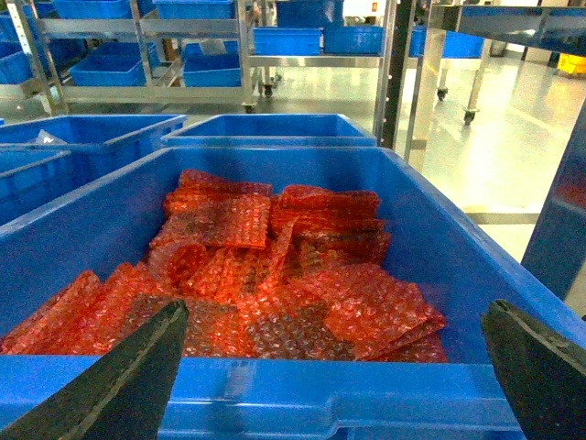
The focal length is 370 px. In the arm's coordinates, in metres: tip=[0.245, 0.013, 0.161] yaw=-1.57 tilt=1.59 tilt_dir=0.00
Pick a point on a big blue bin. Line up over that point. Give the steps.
Big blue bin: pixel (98, 226)
Going straight down, the gripper lands at: (325, 414)
Gap right in the picture ≈ -0.212 m
Gap up in the picture ≈ 0.238 m
Picture right, in the arm's axes = (cos(yaw), sin(yaw)) = (cos(-1.57), sin(-1.57)) = (0.001, -1.000)
Picture up, in the arm's axes = (-sin(yaw), cos(yaw)) = (1.000, 0.001)
Move = gap right * picture right + gap up * picture up = -0.212 * (0.001, -1.000) + 0.238 * (1.000, 0.001) = (0.238, 0.212) m
New position = tip + move = (0.245, 0.013) + (0.238, 0.212) = (0.483, 0.225) m
Distance to move = sqrt(0.238^2 + 0.212^2) = 0.319 m
Lined up to begin with (within 0.02 m)? 0.319 >= 0.02, so no
